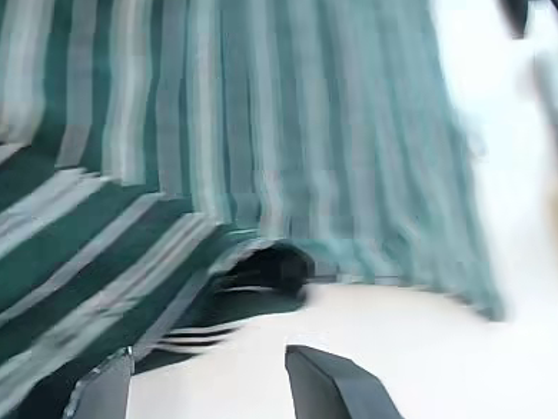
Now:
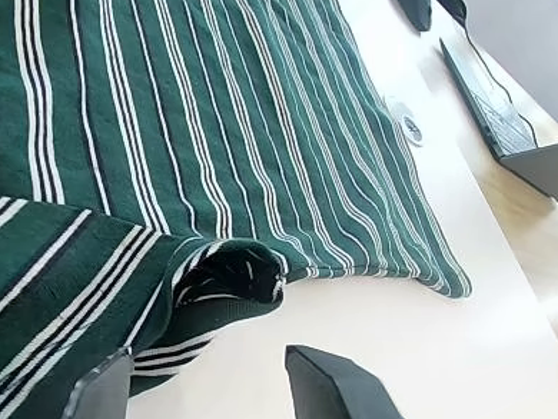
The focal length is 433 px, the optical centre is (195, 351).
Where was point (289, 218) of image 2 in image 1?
[338, 221]
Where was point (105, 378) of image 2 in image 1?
on the gripper
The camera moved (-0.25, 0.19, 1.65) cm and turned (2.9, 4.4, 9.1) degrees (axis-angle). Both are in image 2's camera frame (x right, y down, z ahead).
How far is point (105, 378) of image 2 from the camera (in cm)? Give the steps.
Same point in image 1: it moves with the camera, so can't triangulate
Depth by eye ~ 8.3 cm
